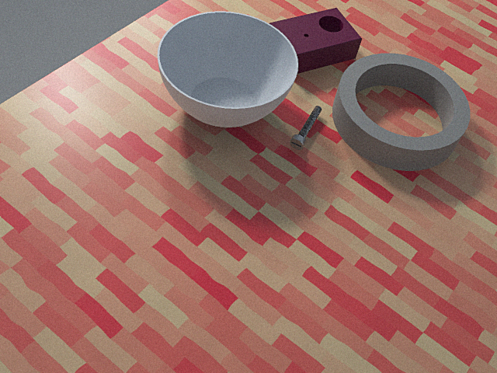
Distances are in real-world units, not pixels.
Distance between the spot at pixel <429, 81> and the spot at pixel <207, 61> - 6.9in
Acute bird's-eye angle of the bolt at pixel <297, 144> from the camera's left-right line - 63 degrees
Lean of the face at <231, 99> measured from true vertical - 90 degrees
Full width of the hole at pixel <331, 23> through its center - 0.8in
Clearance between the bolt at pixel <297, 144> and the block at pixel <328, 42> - 1.7in
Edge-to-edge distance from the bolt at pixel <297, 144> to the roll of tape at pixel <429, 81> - 0.4in
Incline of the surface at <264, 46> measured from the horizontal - 68 degrees
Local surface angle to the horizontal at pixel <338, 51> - 90 degrees
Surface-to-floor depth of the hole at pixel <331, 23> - 0.4in
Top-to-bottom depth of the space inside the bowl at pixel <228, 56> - 1.7in
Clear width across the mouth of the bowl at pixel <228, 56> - 3.8in
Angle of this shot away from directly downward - 37 degrees
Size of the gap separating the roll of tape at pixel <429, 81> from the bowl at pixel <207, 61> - 1.5in
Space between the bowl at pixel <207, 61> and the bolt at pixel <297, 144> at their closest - 1.0in
